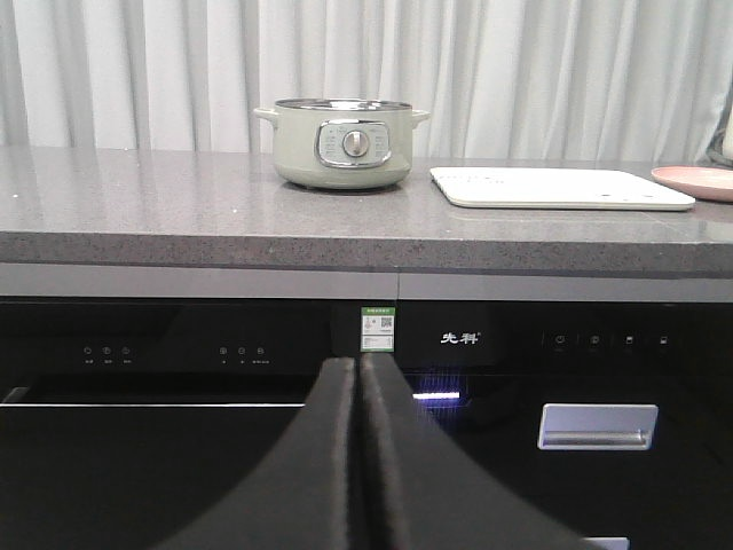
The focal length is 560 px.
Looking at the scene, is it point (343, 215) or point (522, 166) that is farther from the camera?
point (522, 166)

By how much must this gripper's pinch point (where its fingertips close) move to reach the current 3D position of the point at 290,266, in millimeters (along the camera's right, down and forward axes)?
(-80, -9, 584)

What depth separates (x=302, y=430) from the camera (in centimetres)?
8.8

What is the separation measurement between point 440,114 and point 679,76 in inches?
21.97

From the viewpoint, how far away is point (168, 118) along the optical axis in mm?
1272

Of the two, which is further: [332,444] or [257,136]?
[257,136]

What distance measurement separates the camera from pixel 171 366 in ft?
2.482

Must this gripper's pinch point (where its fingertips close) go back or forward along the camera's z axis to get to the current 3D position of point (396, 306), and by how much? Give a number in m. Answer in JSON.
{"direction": "forward", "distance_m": 0.592}

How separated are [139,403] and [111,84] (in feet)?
2.607

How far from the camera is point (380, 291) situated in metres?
0.701

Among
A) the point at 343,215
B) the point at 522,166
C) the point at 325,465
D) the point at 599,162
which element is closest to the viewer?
the point at 325,465

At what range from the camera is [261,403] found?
75.4 centimetres

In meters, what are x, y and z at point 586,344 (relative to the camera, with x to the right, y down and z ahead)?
(0.300, 0.122, 0.738)

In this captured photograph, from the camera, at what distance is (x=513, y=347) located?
73.7 cm

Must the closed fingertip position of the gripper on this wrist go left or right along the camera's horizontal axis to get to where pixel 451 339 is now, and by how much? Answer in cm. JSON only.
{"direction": "right", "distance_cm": 12.5}

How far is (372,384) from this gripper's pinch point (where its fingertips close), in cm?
3.1

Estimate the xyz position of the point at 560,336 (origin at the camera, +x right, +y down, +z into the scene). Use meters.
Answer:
(0.265, 0.111, 0.733)

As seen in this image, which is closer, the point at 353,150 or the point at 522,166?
the point at 353,150

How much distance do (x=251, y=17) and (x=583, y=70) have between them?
753 mm

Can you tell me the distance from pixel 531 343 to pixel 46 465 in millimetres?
676

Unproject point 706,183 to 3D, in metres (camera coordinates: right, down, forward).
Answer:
(0.580, -0.108, 0.944)

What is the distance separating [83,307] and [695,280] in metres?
0.771

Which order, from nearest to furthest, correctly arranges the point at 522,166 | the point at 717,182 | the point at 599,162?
the point at 717,182
the point at 522,166
the point at 599,162

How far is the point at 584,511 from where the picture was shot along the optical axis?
819 mm

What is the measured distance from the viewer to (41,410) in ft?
2.444

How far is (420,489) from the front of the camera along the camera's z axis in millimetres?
65

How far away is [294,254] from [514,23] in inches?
33.85
